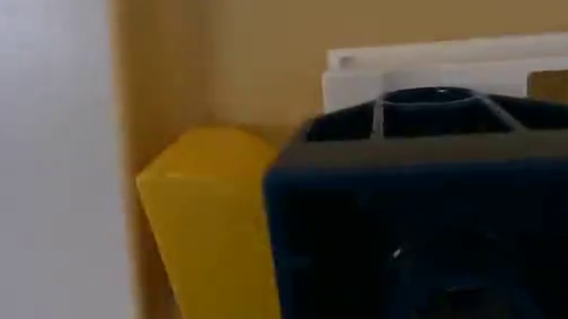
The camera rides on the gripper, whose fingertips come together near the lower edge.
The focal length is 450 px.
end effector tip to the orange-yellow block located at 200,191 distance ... 46 mm
